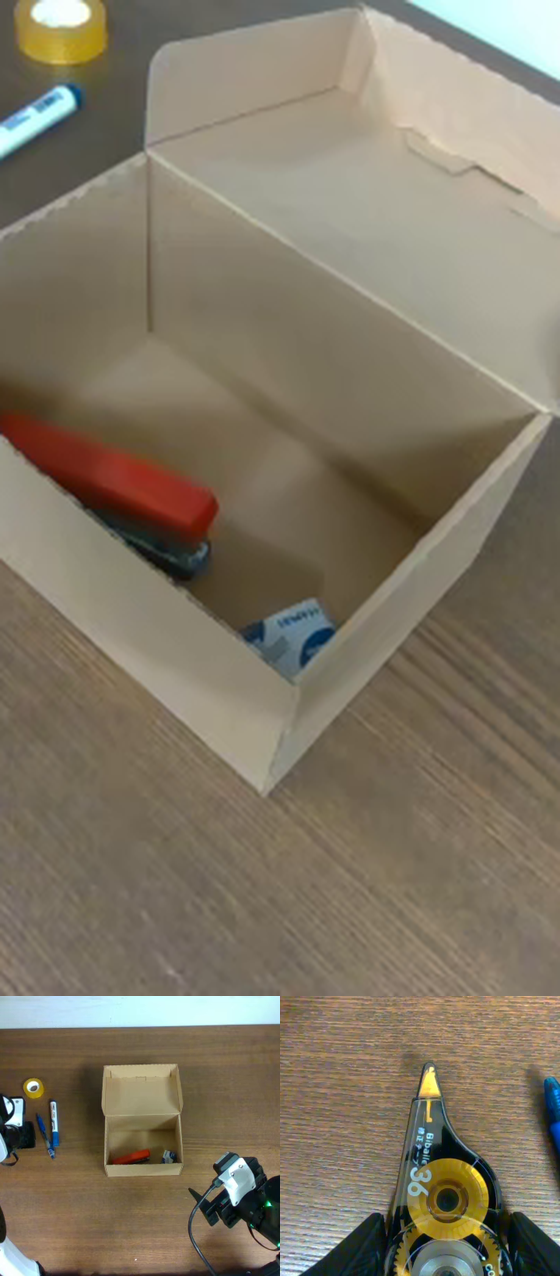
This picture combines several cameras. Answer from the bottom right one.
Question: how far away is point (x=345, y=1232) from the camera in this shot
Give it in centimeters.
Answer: 10.9 centimeters.

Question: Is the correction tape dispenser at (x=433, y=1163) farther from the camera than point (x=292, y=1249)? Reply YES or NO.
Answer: NO.

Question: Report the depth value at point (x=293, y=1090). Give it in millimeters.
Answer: 115 millimeters.

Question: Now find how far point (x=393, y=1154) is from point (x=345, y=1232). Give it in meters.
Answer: 0.038 meters.

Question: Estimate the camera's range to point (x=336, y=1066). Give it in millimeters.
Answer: 112 millimeters.

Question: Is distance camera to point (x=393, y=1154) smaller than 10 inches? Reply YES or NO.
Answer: YES.

